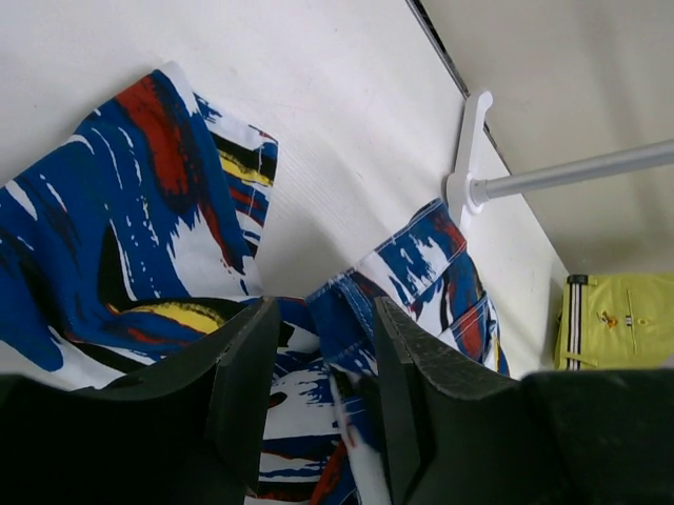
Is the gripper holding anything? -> Its fingers are apart over the patterned cloth, and it doesn't clearly have a grip on it.
How much distance separates the camera from the spot at pixel 398,117 in cm? -> around 46.4 cm
Report the point-to-point distance between the fabric located at 159,210 and the spot at pixel 308,68. (in cm) -> around 20.3 cm
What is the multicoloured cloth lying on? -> a white surface
how far behind the fabric located at 159,210, depth-wise, is the spot at pixel 476,348 in cm? -> around 5.3 cm
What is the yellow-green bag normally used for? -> It is used for storing and carrying things.
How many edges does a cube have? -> twelve
Check which of the spot at pixel 561,142 and the spot at pixel 308,68 is farther from the camera. -> the spot at pixel 561,142
